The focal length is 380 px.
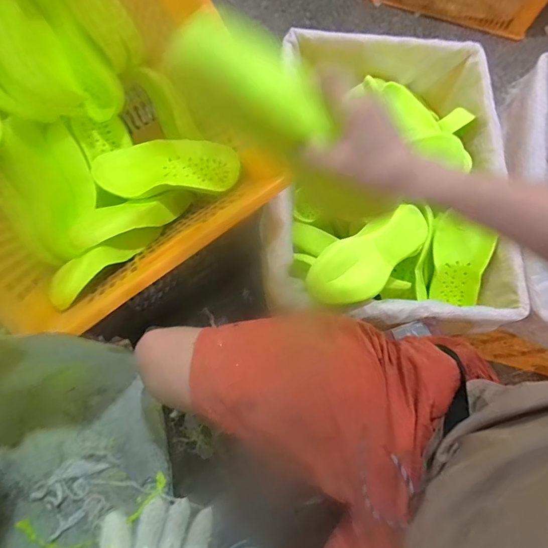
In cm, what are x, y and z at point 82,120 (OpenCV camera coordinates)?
(-39.5, -31.7, 77.9)

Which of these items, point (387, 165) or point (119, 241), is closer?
point (387, 165)

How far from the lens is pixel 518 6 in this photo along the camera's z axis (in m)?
1.394

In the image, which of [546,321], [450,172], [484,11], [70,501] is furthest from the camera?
[484,11]

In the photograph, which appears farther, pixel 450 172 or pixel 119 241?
pixel 119 241

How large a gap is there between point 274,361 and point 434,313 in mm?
358

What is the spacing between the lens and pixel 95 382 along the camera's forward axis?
0.629 m

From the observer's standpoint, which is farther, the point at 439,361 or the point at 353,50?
the point at 353,50

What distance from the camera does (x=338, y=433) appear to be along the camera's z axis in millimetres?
428

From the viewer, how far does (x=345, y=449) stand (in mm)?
429

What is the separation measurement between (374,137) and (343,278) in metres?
0.344

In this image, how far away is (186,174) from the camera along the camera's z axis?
765mm

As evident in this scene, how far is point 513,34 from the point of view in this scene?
147.6 cm

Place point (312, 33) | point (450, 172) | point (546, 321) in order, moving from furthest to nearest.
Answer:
1. point (312, 33)
2. point (546, 321)
3. point (450, 172)

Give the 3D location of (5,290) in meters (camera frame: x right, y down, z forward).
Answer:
(-0.378, 0.023, 0.533)

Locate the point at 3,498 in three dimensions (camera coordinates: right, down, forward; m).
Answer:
(-0.416, 0.345, 0.581)

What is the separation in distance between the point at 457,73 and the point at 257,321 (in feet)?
2.705

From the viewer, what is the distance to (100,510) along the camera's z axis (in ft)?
1.894

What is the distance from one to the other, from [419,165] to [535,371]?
0.966m

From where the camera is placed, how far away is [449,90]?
950mm

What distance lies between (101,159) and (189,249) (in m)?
0.327

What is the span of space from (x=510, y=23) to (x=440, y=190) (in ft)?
5.263

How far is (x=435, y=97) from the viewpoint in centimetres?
97.0
